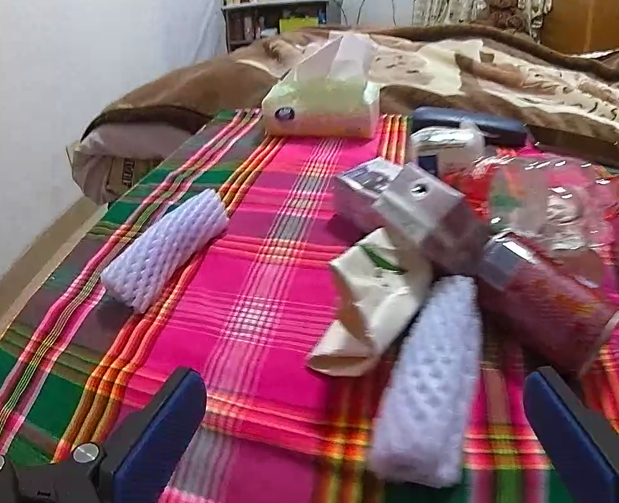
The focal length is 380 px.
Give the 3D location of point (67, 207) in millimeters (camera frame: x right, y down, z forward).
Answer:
(-951, -171, 1271)

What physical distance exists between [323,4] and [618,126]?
6.799 ft

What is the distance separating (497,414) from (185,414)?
0.15 m

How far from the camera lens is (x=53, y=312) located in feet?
0.78

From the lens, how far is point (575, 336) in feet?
0.49

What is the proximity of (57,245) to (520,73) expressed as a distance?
5.424ft

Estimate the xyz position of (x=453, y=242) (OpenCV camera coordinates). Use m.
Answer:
(0.077, -0.005, 0.197)

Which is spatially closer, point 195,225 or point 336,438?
point 336,438

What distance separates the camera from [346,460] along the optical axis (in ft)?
0.50

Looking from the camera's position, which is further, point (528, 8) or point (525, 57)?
point (528, 8)

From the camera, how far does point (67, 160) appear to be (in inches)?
48.55

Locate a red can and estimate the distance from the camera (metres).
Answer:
(546, 309), 0.164 metres

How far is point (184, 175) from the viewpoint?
39.3cm

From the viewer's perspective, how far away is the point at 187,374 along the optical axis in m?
0.11

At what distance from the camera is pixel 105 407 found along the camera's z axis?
17.8 cm

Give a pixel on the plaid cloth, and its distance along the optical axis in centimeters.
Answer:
[271, 296], 24.3 centimeters

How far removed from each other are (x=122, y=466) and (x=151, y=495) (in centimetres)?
1.3

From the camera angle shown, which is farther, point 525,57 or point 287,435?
point 525,57

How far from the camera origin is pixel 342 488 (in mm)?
142

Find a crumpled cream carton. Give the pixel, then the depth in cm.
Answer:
[371,302], 17.1 cm

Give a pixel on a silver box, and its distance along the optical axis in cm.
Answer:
[421,209], 19.9 cm
